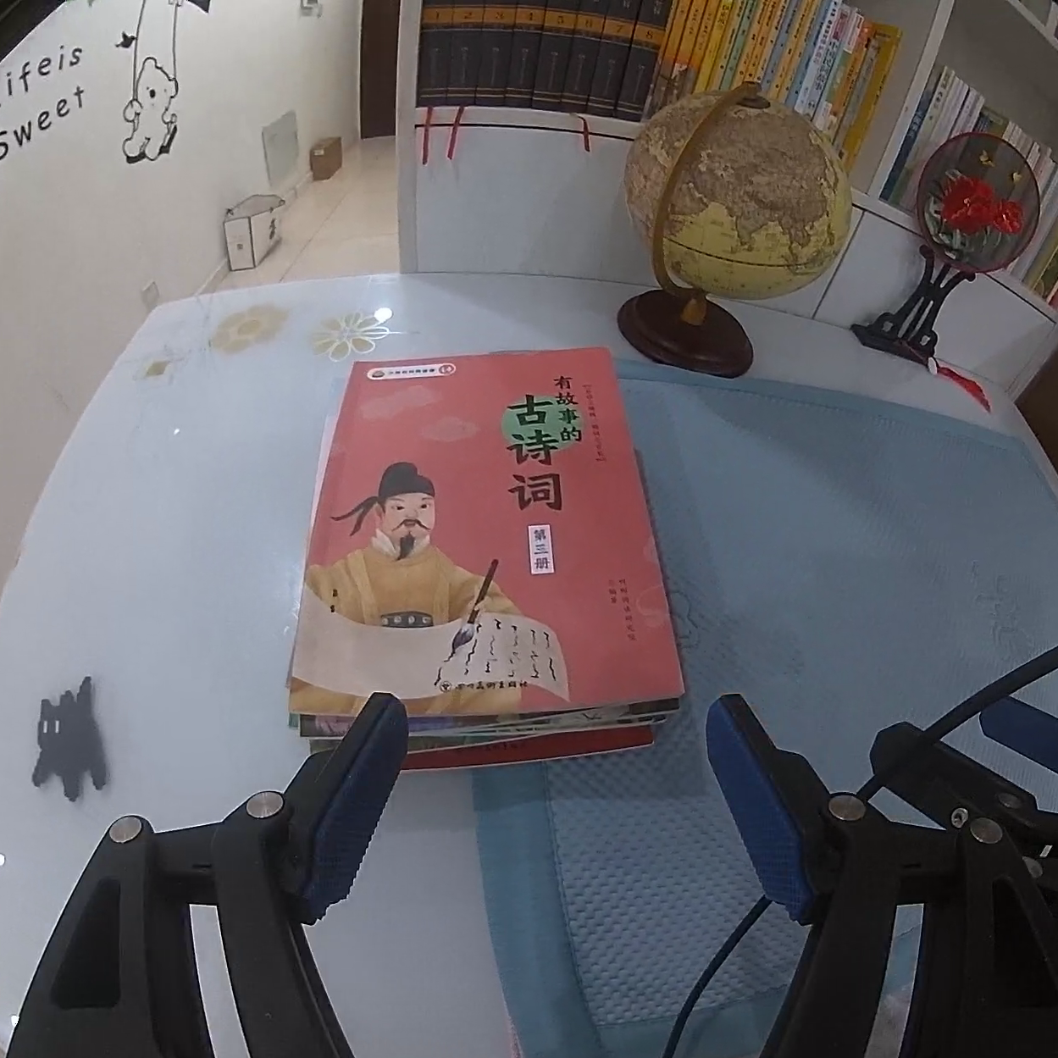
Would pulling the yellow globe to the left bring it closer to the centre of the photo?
yes
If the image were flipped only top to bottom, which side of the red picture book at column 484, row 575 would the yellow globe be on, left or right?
right
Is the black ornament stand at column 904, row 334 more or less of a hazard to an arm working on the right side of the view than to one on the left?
more
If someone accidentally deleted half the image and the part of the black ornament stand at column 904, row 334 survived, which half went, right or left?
left
